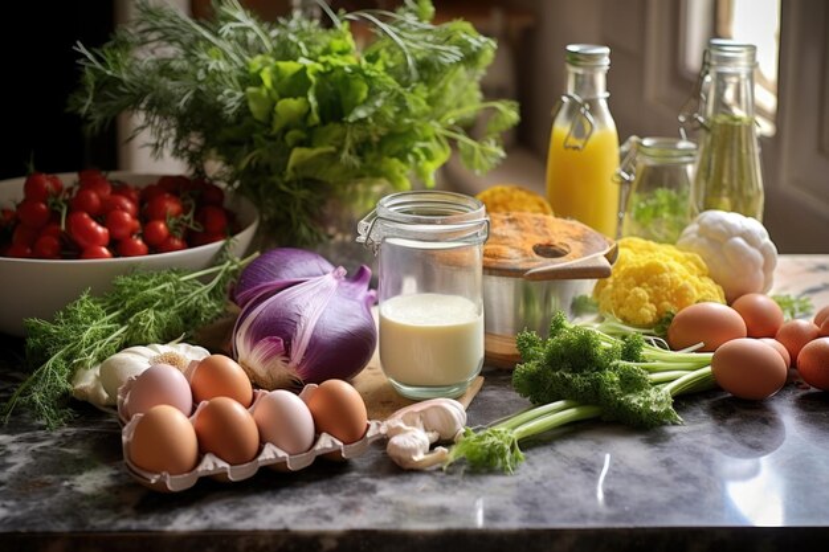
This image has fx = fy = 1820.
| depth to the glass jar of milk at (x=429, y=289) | 5 ft |
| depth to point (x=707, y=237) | 6 ft |
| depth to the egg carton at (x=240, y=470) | 4 ft |
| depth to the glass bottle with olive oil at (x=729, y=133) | 6 ft |
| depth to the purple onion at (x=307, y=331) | 5 ft |
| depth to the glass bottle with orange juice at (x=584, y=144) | 6 ft |
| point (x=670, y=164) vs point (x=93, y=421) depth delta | 1 ft |
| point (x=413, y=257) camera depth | 5 ft |
